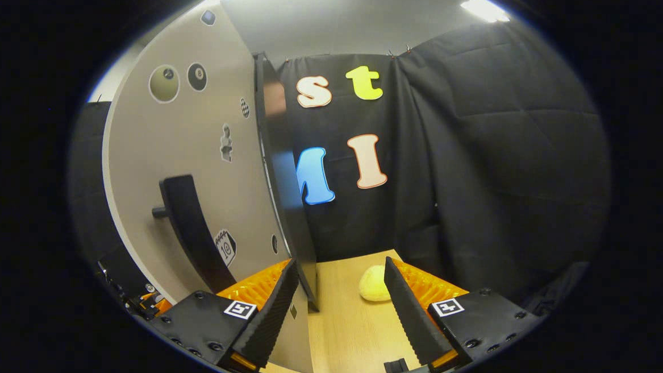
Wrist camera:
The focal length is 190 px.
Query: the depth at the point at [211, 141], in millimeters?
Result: About 168 millimeters.
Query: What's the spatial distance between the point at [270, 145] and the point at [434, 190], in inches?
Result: About 31.4 inches.
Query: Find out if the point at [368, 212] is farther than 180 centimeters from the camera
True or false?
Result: False.
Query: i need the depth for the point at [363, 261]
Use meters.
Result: About 0.797 meters.
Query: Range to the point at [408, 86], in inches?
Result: About 32.6 inches.
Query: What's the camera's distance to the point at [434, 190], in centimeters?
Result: About 81.5 centimeters.
